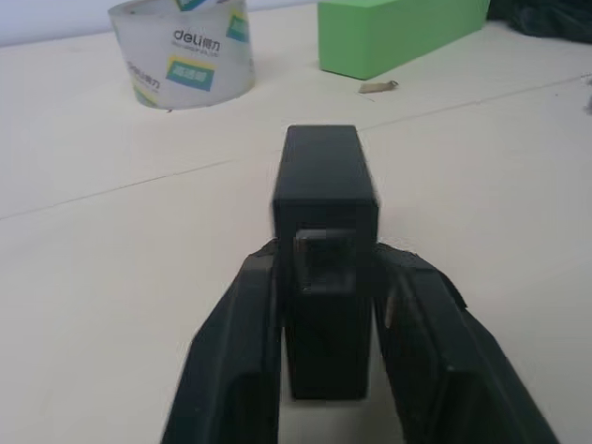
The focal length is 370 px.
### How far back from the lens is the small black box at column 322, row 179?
8.3 cm

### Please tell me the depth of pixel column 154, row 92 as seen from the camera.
26.4 cm

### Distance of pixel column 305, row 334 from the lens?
8.6 cm

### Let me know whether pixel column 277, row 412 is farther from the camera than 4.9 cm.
Yes

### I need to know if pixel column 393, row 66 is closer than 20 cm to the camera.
No

